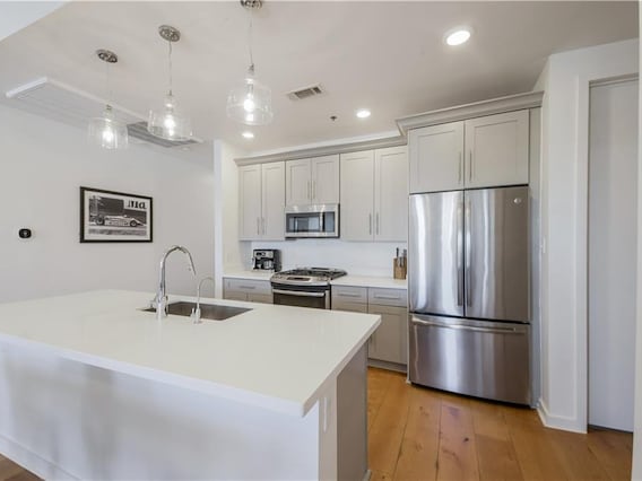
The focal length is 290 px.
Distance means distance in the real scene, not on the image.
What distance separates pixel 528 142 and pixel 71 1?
307 centimetres

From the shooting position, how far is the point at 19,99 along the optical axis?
2.59 meters

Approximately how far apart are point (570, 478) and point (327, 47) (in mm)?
2897

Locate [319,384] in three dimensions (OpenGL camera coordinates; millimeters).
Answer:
(-6, -411, -837)

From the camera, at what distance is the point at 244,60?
202 centimetres

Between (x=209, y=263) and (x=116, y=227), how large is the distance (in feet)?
6.34

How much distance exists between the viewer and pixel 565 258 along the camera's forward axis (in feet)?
6.70

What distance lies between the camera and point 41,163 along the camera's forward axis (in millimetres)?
2955

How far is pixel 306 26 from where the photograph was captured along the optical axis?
5.63ft

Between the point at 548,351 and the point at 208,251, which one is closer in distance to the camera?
the point at 548,351

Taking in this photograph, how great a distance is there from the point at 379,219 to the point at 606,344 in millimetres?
2037

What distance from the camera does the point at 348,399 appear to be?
52.0 inches

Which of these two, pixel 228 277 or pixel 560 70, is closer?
pixel 560 70

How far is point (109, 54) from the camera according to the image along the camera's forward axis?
6.40 feet

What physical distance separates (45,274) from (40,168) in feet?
3.57

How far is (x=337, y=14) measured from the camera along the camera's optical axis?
5.33 ft

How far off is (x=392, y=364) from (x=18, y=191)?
13.3ft

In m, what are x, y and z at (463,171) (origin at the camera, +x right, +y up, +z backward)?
(1.20, 0.58, -2.49)

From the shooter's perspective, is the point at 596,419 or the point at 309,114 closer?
the point at 596,419

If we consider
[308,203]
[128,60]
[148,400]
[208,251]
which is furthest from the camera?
[208,251]

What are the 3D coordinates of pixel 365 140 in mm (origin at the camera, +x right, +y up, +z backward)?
(519, 1170, -3447)

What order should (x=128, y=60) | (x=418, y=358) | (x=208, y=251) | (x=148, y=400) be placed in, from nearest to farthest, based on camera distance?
(x=148, y=400), (x=128, y=60), (x=418, y=358), (x=208, y=251)

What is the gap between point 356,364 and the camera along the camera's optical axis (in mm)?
1420
